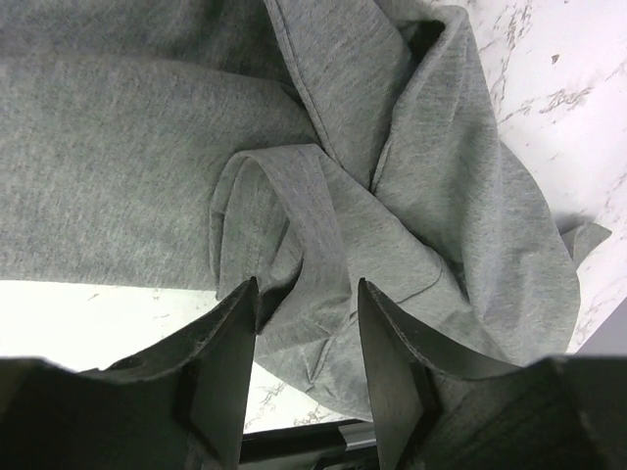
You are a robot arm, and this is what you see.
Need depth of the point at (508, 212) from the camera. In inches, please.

About 9.0 inches

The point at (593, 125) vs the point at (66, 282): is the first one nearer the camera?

Nope

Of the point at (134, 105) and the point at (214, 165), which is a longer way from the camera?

The point at (214, 165)

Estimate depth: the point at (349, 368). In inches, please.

About 11.6 inches

